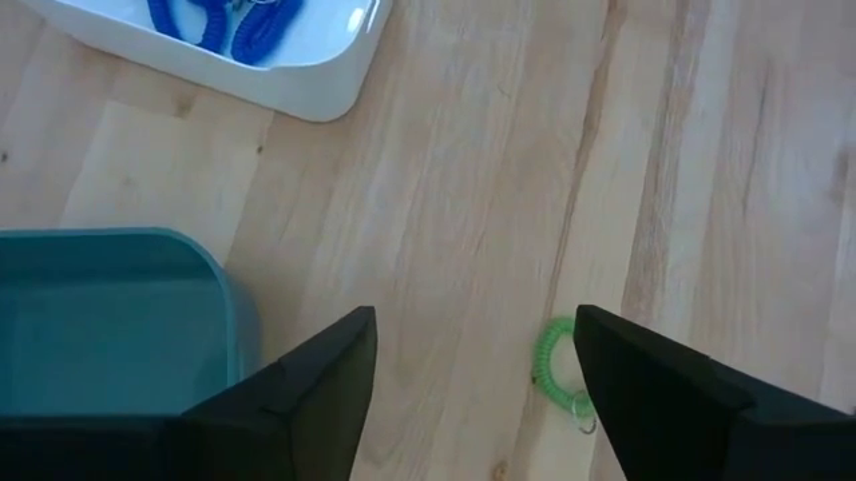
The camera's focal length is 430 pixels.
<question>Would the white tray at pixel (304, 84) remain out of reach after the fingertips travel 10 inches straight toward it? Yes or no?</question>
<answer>no</answer>
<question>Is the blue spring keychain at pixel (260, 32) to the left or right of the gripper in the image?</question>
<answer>left</answer>
